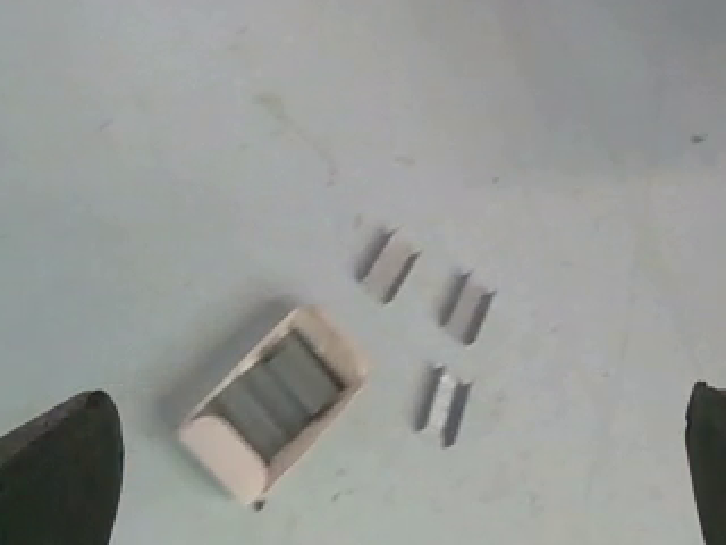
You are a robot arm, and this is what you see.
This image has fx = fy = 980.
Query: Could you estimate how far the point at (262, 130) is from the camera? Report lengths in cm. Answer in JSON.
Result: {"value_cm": 34.8}
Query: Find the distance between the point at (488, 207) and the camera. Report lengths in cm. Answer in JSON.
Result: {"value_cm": 39.1}
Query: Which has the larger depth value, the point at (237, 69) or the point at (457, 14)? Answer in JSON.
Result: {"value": "point at (457, 14)"}
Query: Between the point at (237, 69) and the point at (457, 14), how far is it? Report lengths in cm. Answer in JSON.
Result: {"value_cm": 11.8}
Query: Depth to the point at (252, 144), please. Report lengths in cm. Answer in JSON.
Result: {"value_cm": 34.3}
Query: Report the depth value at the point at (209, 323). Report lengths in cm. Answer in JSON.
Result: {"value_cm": 31.0}
